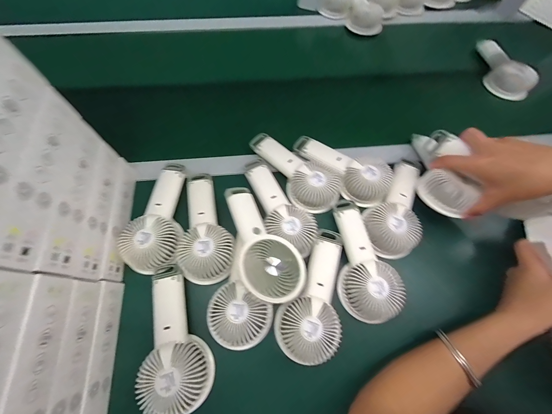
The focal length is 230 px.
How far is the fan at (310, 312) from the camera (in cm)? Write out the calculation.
Opposite edges: (319, 230), (319, 364)
Actual size ≈ 19.1 cm
Size in the image = 364 − 230 = 134 px
Depth = focal length × actual size ÷ size in the image = 230 × 19.1 ÷ 134 = 32.8 cm
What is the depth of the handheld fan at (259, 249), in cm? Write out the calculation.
Opposite edges: (224, 193), (302, 289)
Actual size ≈ 17.4 cm
Size in the image = √((302 − 224)² + (289 − 193)²) = 124 px
Depth = focal length × actual size ÷ size in the image = 230 × 17.4 ÷ 124 = 32.3 cm
